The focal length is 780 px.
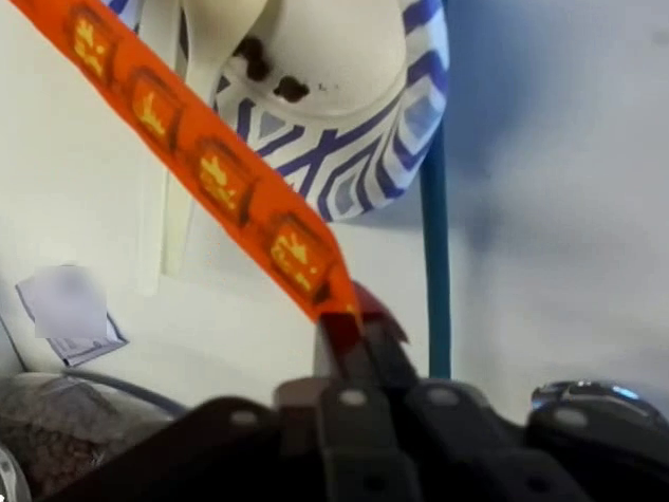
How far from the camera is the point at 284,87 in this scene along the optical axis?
303mm

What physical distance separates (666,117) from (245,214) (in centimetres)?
14.7

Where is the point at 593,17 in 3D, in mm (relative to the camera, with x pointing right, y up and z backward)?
(74, 68, -247)

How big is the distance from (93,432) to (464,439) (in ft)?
1.07

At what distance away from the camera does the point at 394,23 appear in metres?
0.27

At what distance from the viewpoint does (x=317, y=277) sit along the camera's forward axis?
16.7cm

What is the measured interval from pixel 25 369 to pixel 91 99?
0.26m

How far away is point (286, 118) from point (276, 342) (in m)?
0.13

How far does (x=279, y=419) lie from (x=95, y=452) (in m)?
0.30

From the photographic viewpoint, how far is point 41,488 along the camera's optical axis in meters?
0.38

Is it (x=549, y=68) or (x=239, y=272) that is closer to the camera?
(x=549, y=68)

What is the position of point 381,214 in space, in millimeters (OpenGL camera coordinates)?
(18, 15, -318)

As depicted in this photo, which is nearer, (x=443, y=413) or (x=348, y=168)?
(x=443, y=413)

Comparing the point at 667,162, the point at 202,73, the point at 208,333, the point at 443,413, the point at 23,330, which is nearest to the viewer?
the point at 443,413

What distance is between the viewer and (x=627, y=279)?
0.29 meters

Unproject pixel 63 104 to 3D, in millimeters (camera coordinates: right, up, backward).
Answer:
(-133, 73, -371)

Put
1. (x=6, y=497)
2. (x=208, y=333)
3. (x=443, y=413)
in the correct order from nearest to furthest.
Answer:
(x=443, y=413) < (x=6, y=497) < (x=208, y=333)

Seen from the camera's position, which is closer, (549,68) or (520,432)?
(520,432)

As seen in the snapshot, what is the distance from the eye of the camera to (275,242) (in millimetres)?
167

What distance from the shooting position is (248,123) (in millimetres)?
312

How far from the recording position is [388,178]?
0.25 meters

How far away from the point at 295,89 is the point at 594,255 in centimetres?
12.3

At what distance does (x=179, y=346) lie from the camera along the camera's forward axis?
43.0 cm
